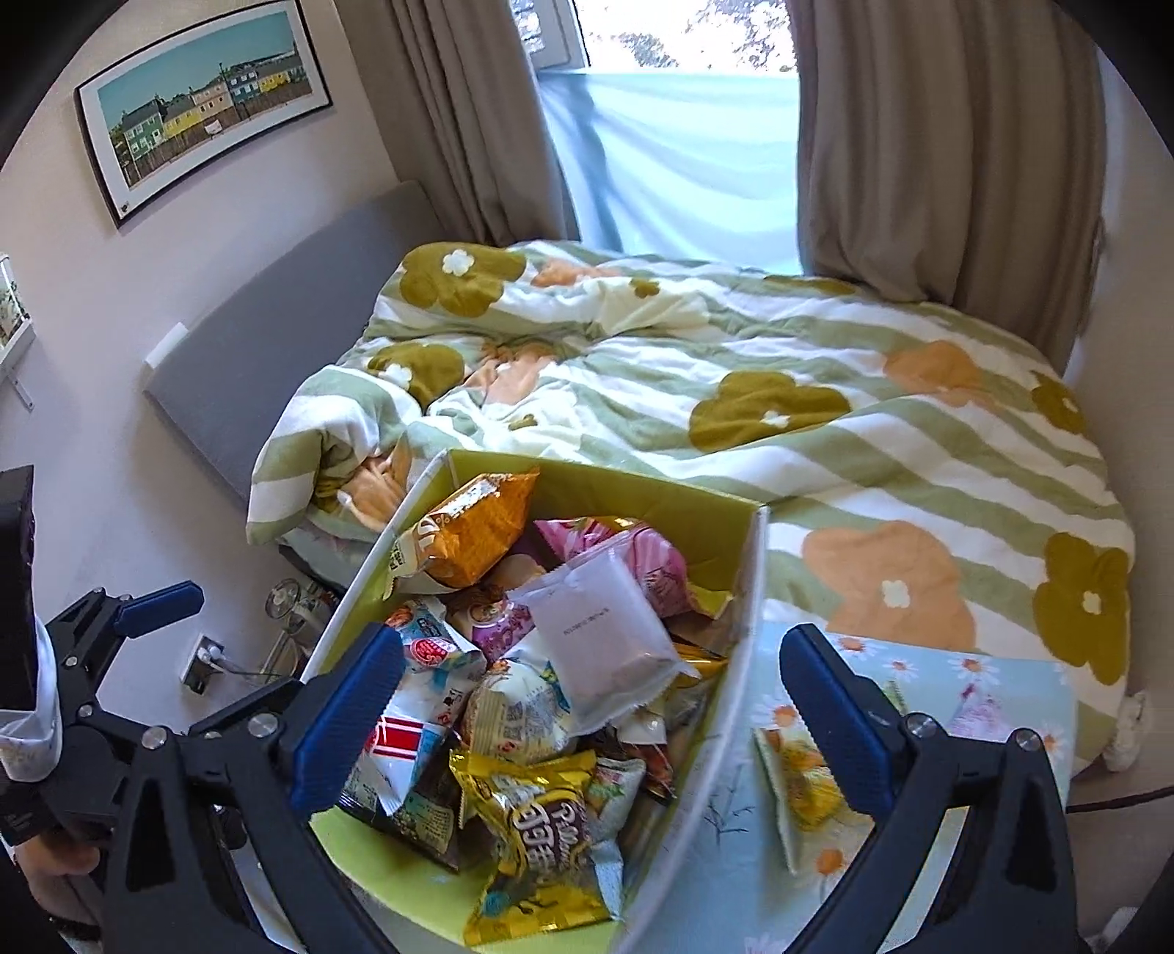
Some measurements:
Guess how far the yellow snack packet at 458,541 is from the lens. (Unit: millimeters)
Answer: Looks like 276 millimeters.
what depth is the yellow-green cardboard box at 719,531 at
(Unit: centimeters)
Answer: 30.7 centimeters from the camera.
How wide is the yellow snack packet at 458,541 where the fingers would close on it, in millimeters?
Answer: 53 millimeters wide.
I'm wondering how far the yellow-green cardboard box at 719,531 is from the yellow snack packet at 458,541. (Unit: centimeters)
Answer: The distance is about 17.6 centimeters.
